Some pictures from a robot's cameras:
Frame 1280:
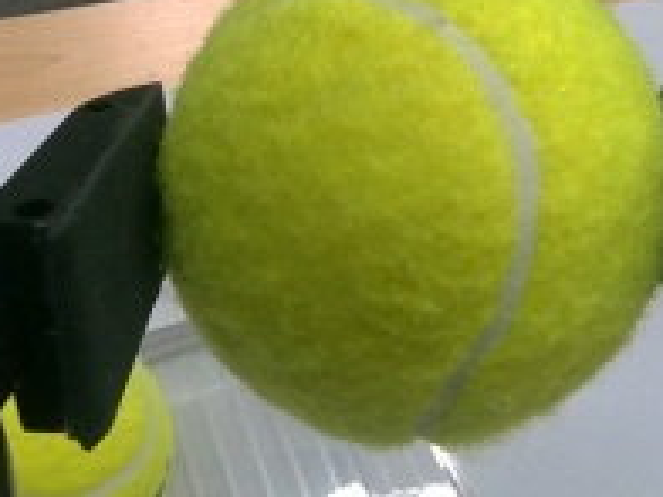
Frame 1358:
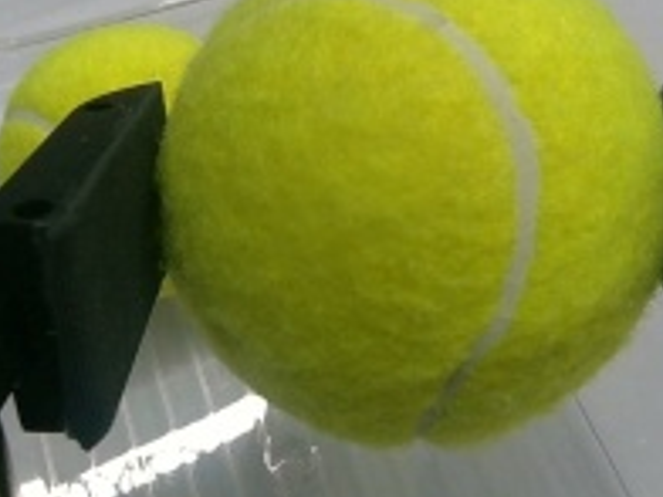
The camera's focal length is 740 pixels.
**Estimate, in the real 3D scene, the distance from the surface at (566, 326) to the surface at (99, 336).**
Roughly 5 centimetres in a straight line.

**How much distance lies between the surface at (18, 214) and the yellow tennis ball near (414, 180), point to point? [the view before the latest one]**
Close to 4 centimetres.

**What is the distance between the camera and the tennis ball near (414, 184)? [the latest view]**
Roughly 8 centimetres from the viewpoint.

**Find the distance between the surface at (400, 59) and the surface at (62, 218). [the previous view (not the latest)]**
Around 4 centimetres, point to point.

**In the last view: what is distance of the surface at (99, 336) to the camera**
It's 9 centimetres away.

